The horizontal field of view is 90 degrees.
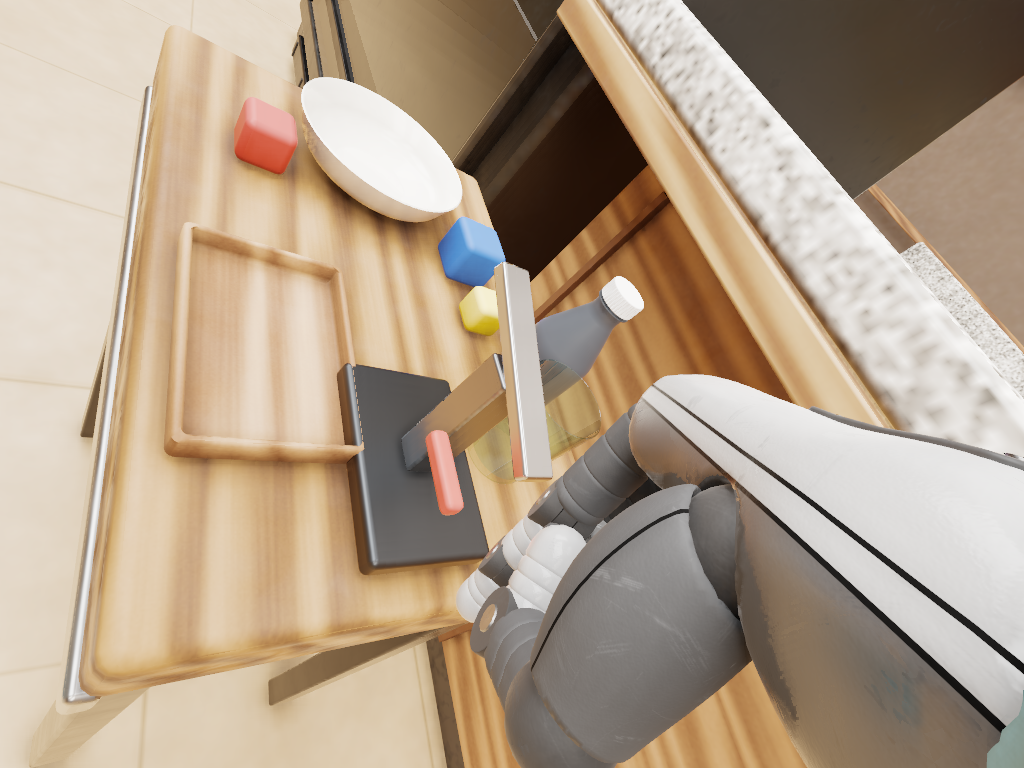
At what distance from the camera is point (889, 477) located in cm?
6.1

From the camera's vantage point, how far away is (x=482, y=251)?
21.92 inches

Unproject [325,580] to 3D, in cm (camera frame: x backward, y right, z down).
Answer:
(-32.0, -11.6, 12.2)

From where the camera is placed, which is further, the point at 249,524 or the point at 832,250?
the point at 832,250

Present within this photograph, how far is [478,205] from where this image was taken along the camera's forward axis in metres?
0.729

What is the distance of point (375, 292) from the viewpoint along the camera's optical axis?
49.2 cm

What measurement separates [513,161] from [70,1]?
1.620 meters

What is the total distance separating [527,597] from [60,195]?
158.2 cm

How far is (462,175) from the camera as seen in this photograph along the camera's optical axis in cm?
74.8

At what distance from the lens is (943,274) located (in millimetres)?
1628

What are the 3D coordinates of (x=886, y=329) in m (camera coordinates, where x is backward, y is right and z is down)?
(-0.434, 0.316, -0.046)

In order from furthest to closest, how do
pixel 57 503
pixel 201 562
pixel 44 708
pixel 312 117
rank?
1. pixel 57 503
2. pixel 44 708
3. pixel 312 117
4. pixel 201 562

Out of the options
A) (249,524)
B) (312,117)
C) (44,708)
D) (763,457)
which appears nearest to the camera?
(763,457)

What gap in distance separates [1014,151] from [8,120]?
17.231 feet

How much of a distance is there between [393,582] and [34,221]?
4.384 feet

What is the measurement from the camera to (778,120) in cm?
53.5

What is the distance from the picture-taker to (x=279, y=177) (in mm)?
493

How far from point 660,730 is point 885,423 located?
44.1cm

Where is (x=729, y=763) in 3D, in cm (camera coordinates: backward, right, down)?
(-66.2, 28.0, 48.8)

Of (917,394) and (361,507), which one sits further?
(917,394)

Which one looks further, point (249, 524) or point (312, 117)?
point (312, 117)

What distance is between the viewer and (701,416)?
101 millimetres

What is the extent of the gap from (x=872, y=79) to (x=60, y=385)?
5.548 ft
